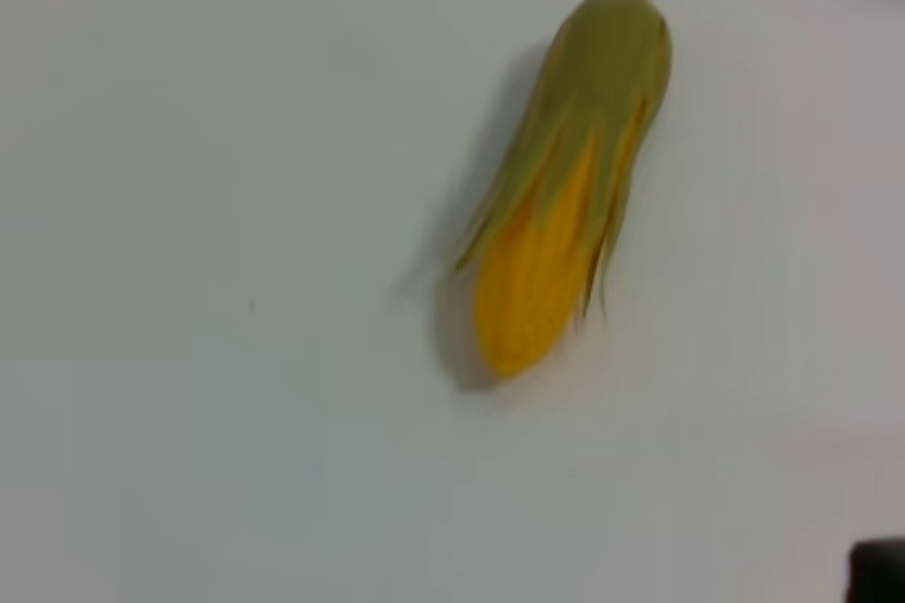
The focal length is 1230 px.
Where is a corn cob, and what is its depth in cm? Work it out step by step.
Pixel: (567, 185)
Endpoints: (505, 155), (626, 207)
Apparent span = √((626 − 505)² + (207 − 155)²) = 132 px
Real span ≈ 4.9 cm
Distance from the camera = focal length × real span / apparent span = 1230 × 4.9 / 132 = 45.7 cm
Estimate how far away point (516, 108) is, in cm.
52.5
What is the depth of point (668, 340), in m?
0.441
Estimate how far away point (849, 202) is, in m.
0.474
